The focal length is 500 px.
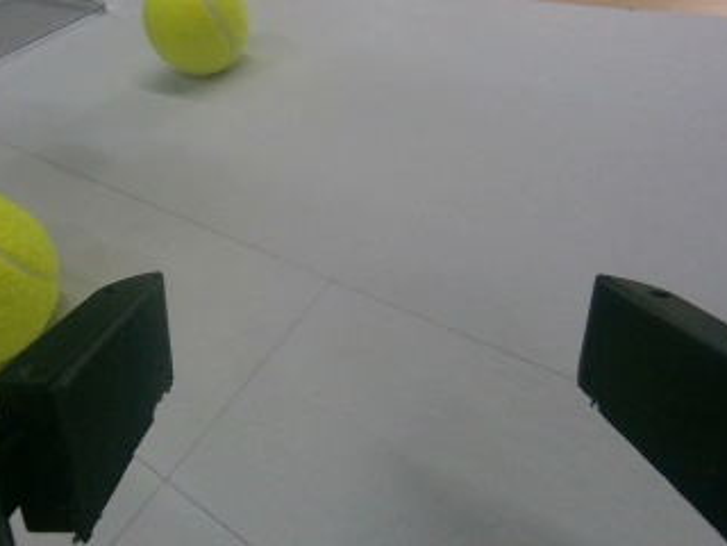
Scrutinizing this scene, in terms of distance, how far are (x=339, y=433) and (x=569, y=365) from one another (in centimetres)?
7.8

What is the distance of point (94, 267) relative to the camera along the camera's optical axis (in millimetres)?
210

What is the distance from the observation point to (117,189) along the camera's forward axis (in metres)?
0.249

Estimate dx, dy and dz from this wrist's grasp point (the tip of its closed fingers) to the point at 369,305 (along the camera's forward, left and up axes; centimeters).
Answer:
(7.5, -0.1, -0.6)

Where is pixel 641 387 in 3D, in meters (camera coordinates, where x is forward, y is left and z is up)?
(0.085, -0.046, -0.019)

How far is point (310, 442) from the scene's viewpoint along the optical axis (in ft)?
0.500

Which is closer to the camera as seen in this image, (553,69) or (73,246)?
(73,246)

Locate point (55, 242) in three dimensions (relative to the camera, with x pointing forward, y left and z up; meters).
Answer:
(0.224, 0.146, 0.015)

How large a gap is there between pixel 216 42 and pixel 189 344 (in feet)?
0.699

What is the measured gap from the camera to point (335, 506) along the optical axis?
0.139 m

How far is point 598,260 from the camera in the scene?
0.645 ft

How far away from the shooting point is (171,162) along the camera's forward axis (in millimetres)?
263

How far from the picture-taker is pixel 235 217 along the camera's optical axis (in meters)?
0.228

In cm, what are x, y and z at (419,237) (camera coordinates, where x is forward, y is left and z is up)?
(21.2, -2.3, 1.5)

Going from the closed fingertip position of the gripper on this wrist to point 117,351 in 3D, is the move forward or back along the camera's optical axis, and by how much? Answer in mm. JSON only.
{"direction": "back", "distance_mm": 42}

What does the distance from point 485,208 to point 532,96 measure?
0.102 m

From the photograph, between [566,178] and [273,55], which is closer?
[566,178]

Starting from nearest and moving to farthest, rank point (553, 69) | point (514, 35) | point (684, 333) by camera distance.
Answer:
point (684, 333), point (553, 69), point (514, 35)

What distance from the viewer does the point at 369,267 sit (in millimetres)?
201

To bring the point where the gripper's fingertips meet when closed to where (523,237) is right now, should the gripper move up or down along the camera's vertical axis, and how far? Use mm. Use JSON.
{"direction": "up", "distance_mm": 21}

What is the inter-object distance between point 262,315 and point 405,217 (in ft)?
0.254

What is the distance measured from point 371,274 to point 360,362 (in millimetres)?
42

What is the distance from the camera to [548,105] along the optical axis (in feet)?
0.900

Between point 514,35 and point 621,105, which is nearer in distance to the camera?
point 621,105

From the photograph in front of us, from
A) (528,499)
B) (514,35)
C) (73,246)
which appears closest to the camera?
(528,499)

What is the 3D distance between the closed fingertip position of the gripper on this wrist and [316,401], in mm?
63

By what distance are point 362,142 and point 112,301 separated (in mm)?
203
